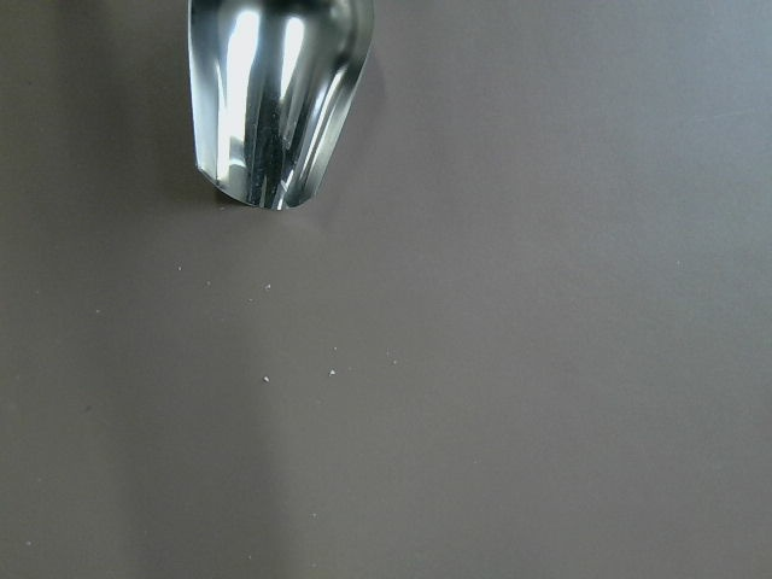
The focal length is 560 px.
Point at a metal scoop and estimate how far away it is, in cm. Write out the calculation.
Position in the image: (278, 65)
Opposite edges: (192, 104), (349, 104)
Size in pixels = 349 - 192 = 157 px
True size ≈ 8.4 cm
Depth = focal length × true size / size in pixels = 560 × 8.4 / 157 = 30.0 cm
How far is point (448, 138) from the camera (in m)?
0.333
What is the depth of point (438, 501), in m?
0.340
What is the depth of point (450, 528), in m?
0.341
